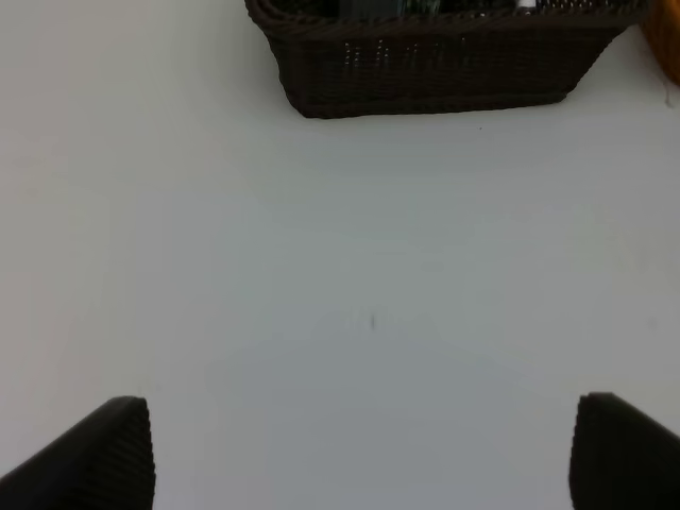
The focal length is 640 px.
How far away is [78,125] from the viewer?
51.1 centimetres

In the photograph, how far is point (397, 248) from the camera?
0.464 metres

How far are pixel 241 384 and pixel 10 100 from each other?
0.316 m

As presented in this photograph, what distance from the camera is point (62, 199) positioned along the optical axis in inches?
18.47

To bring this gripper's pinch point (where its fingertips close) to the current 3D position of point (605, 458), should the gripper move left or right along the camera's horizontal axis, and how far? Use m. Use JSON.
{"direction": "right", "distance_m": 0.040}

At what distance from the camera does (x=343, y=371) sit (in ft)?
1.334

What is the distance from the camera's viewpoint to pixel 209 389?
15.52 inches

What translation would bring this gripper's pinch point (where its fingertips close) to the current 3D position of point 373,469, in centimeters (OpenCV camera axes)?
(1.2, 9.1, 25.0)

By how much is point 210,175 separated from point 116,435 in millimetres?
402

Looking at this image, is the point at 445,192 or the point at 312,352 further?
the point at 445,192

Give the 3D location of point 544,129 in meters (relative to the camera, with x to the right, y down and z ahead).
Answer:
(0.166, -0.109, 0.543)

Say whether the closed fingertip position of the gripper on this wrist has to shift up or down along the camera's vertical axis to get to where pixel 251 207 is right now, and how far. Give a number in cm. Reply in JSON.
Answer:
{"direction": "up", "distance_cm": 6.8}

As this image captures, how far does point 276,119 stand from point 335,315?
0.189 m

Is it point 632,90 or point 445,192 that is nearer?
point 445,192

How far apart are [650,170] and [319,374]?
0.321 metres

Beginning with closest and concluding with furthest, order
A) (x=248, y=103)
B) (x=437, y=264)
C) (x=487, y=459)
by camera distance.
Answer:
(x=487, y=459) → (x=437, y=264) → (x=248, y=103)

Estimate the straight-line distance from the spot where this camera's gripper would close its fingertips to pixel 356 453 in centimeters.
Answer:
26.7

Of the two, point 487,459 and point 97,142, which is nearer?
point 487,459

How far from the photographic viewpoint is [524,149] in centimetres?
52.8

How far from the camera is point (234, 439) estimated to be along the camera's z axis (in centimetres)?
37.8

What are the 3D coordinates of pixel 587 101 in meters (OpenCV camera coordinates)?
(0.210, -0.138, 0.566)

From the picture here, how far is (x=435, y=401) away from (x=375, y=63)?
0.814 feet

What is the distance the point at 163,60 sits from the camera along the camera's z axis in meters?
0.562

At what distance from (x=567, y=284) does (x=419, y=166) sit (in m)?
0.145

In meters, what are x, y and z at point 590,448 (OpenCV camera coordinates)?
(0.043, 0.033, 0.113)

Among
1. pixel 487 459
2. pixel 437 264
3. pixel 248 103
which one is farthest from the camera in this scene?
pixel 248 103

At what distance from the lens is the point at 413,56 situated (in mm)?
477
